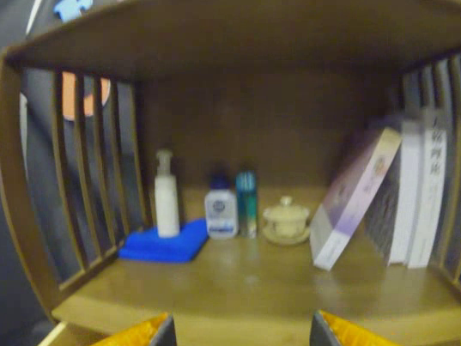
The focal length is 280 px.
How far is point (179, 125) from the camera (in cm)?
52.0
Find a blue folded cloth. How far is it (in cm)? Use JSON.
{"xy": [166, 245], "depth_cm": 45.5}
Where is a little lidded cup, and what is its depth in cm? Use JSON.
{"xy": [286, 220], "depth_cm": 46.6}
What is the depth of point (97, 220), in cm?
40.1
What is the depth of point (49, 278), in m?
0.279
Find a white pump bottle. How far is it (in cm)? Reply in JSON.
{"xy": [166, 196], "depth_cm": 51.9}
